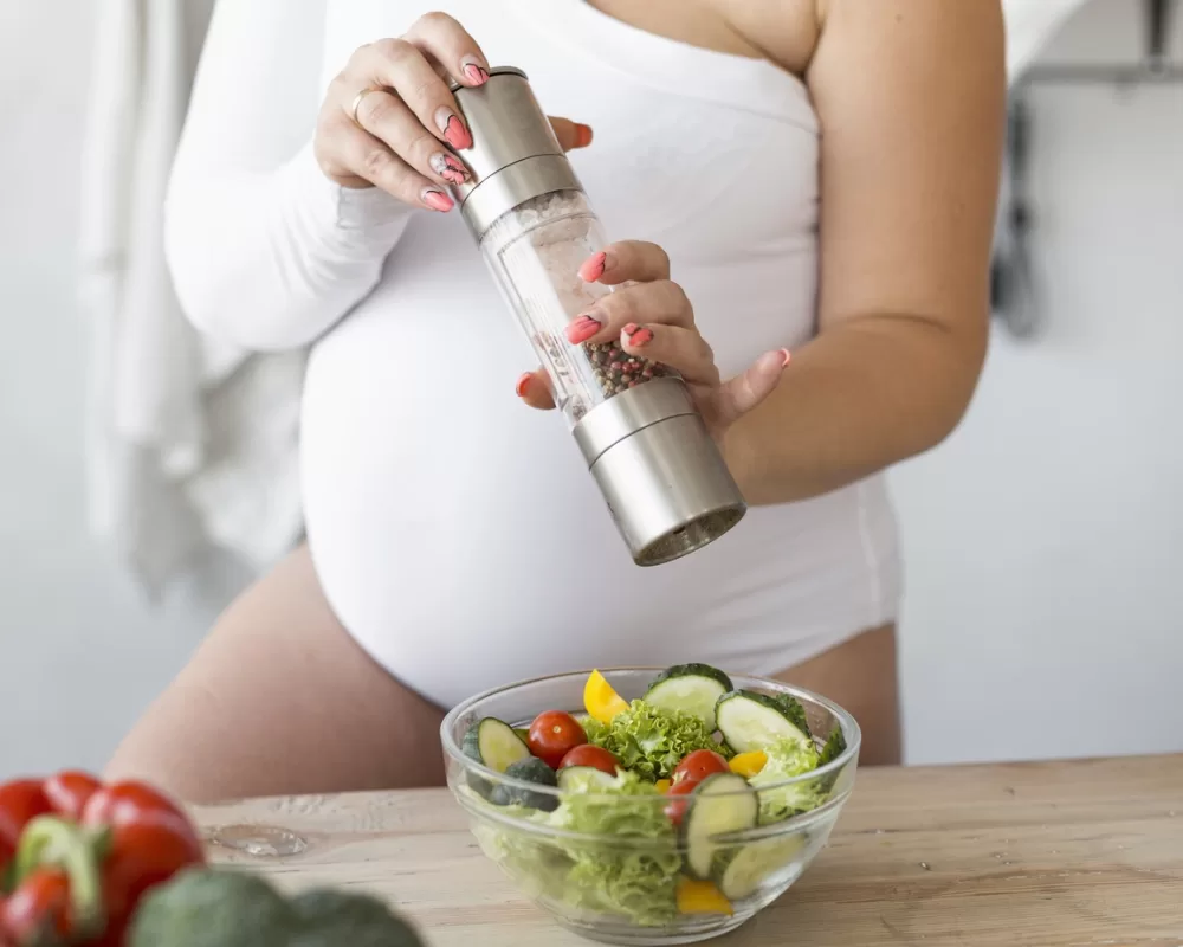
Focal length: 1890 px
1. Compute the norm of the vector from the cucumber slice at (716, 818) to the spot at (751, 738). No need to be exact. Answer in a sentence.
The cucumber slice at (716, 818) and the spot at (751, 738) sit about 10 cm from each other.
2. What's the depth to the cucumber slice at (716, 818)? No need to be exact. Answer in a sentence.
Measured from the camera, the cucumber slice at (716, 818) is 74 cm away.
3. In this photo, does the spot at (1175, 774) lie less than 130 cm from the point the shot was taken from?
yes
